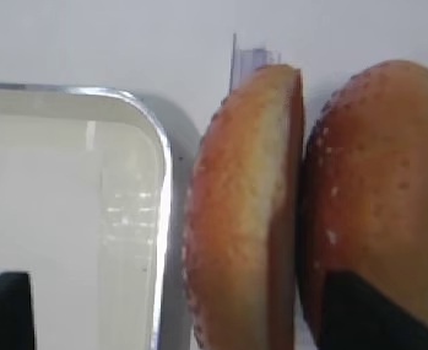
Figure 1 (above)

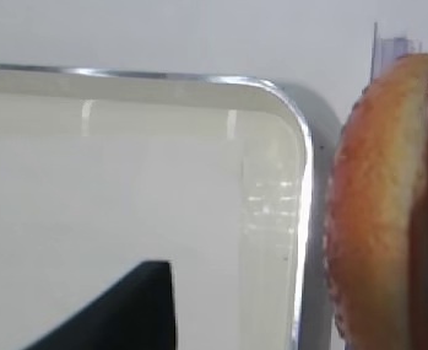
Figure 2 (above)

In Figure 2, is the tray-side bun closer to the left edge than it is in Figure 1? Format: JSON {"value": "no"}
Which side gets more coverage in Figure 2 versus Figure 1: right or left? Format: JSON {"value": "left"}
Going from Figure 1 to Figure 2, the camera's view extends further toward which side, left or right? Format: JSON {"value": "left"}
